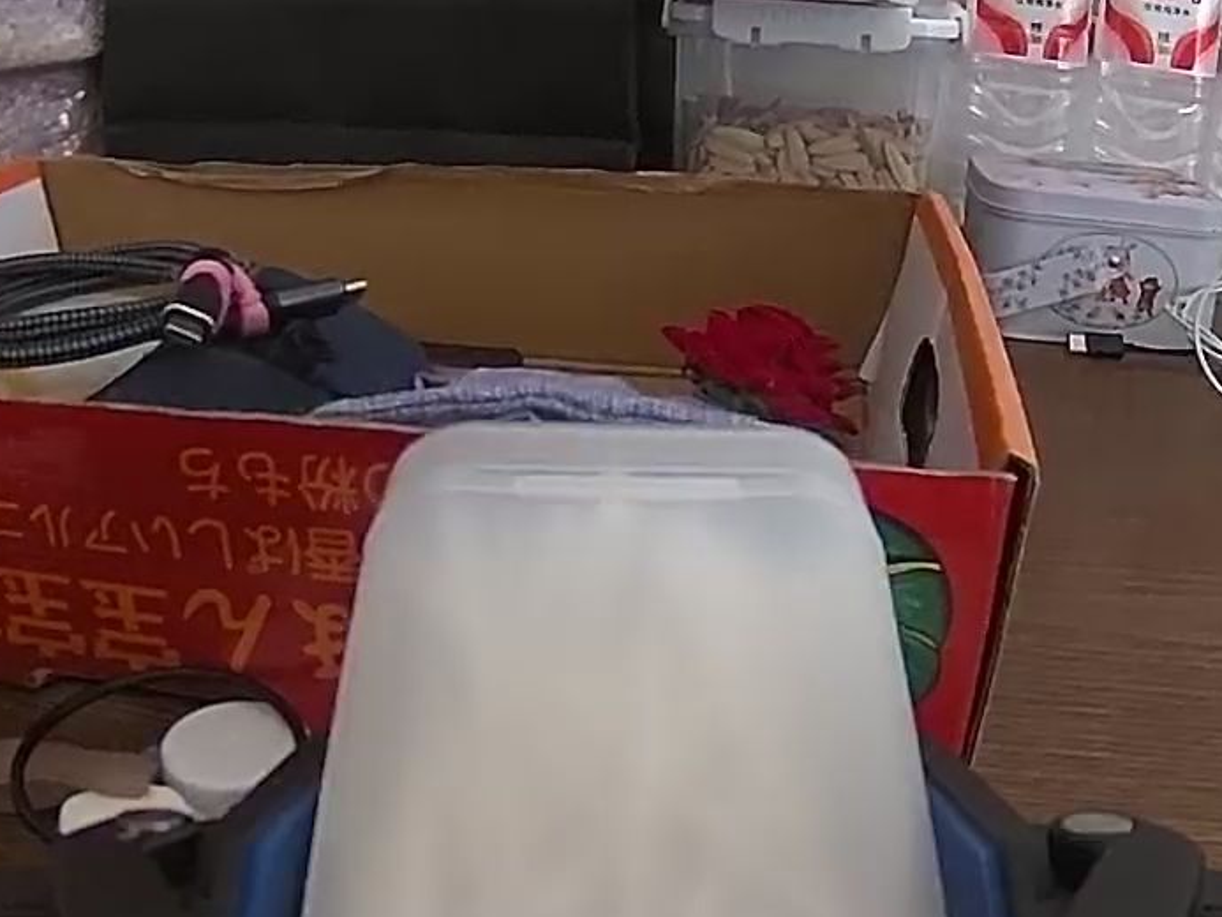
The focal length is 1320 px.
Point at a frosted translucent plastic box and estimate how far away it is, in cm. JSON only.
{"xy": [626, 854], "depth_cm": 10.5}
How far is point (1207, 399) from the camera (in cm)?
44.9
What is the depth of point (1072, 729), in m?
0.26
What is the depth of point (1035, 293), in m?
0.49
